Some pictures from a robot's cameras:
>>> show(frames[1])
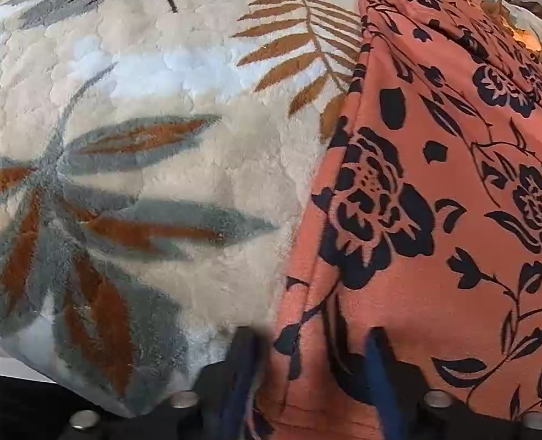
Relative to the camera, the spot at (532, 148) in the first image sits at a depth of 7.6 inches.
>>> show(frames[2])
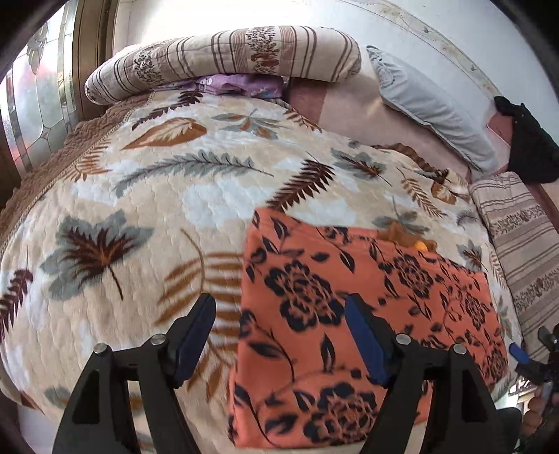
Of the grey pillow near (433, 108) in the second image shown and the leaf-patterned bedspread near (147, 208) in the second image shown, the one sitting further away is the grey pillow.
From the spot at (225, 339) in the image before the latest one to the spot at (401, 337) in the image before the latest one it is 2.6 inches.
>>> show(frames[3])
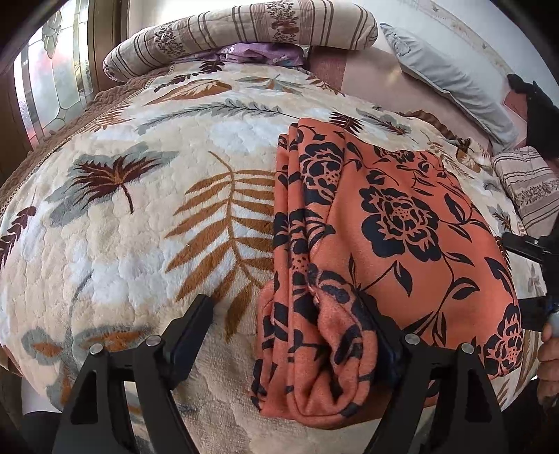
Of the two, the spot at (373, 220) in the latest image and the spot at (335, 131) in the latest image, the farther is the spot at (335, 131) in the latest image.
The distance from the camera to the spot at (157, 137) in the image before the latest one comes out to 12.8 inches.
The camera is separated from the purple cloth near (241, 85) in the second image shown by 16.0 inches.
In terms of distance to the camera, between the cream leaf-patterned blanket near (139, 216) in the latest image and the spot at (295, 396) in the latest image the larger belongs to the cream leaf-patterned blanket near (139, 216) in the latest image.
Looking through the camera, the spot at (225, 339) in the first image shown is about 4.3 inches away.
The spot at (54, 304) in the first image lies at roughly 4.0 inches from the camera.
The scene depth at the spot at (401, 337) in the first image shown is 4.6 inches.
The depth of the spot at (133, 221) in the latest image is 5.4 inches.
